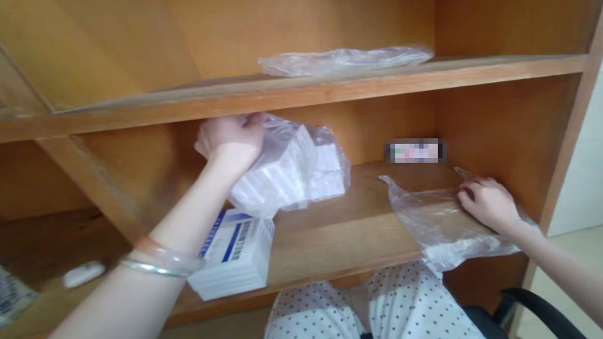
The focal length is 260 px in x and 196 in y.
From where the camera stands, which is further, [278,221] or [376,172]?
[376,172]

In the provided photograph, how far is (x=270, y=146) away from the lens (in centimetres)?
33.8

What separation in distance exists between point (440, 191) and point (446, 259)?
0.609 ft

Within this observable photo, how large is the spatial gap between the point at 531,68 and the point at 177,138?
18.54 inches

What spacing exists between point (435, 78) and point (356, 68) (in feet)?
0.353

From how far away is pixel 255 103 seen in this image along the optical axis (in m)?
0.236

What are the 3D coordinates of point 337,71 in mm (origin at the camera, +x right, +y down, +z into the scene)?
(44, -169, 314)

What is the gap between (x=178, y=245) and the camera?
25.6cm

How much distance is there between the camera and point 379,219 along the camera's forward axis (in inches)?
18.74

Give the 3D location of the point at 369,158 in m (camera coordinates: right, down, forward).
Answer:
(0.177, -0.035, 0.666)

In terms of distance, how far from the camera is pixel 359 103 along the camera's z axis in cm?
59.9

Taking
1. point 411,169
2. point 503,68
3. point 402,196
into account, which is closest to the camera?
point 503,68

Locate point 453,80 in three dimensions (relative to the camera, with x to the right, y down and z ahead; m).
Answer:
(0.148, -0.114, 0.216)

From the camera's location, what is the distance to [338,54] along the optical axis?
0.293m

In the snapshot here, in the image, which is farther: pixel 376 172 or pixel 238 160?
pixel 376 172

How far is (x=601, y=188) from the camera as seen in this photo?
28.58 inches

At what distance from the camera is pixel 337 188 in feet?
1.857

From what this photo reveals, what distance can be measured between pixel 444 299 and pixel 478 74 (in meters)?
0.519

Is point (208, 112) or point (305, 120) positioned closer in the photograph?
point (208, 112)

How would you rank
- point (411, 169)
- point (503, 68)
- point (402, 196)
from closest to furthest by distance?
1. point (503, 68)
2. point (402, 196)
3. point (411, 169)

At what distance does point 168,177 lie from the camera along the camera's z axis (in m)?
0.394

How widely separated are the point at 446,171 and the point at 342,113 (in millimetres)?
311

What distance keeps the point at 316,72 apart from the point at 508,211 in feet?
1.306
